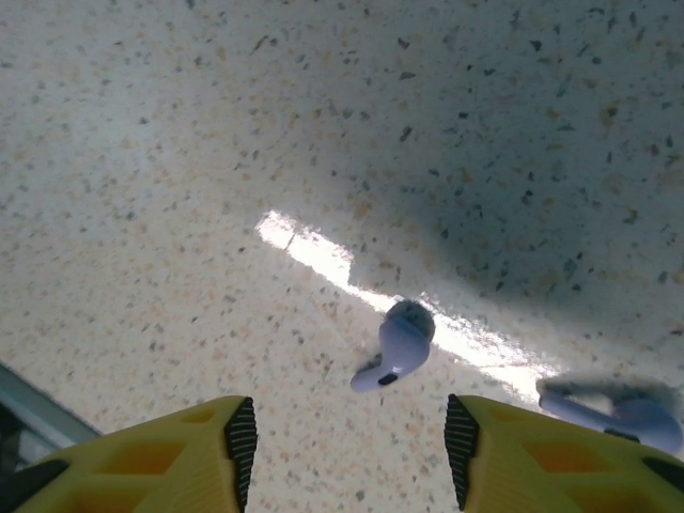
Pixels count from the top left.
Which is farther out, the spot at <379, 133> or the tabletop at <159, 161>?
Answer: The tabletop at <159, 161>.
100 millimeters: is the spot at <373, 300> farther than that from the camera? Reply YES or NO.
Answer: YES.
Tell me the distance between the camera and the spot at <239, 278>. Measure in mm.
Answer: 143 millimeters.
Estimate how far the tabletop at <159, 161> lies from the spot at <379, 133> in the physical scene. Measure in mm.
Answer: 76 millimeters.
